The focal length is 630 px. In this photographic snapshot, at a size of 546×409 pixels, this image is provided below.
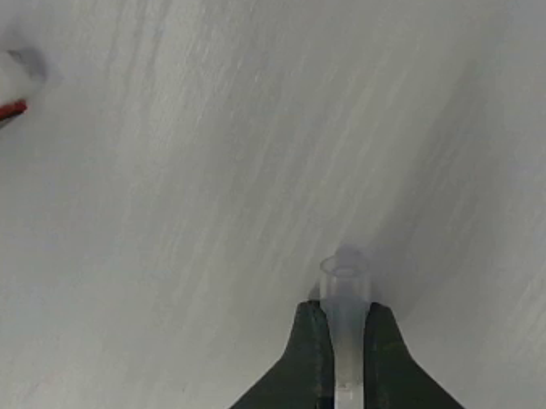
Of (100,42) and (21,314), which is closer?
(100,42)

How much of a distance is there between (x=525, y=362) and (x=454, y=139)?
59 mm

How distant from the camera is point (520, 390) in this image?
0.148 m

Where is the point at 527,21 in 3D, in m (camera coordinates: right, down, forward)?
(0.050, -0.036, 0.121)

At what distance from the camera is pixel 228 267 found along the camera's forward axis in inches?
5.84

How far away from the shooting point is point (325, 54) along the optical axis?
0.425 ft

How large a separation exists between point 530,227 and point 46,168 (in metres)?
0.108

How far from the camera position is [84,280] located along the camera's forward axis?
0.155m

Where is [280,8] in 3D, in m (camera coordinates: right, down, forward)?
(0.002, -0.039, 0.128)

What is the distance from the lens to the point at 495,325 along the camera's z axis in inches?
5.64

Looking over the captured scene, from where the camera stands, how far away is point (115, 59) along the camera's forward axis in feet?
0.448

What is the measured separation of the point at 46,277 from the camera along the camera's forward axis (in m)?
0.156

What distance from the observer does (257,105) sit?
135mm

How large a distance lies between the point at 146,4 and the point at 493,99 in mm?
73

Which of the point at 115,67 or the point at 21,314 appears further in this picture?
the point at 21,314

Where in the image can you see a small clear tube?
(344, 277)

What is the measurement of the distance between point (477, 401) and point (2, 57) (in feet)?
0.429
